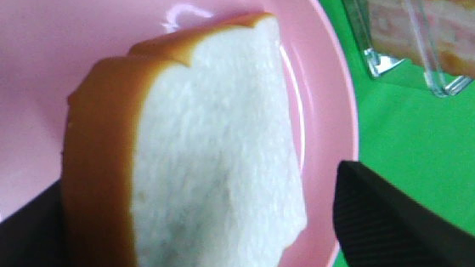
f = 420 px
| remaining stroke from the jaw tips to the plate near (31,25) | 5.7 centimeters |
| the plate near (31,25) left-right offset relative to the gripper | 6.9 centimeters left |
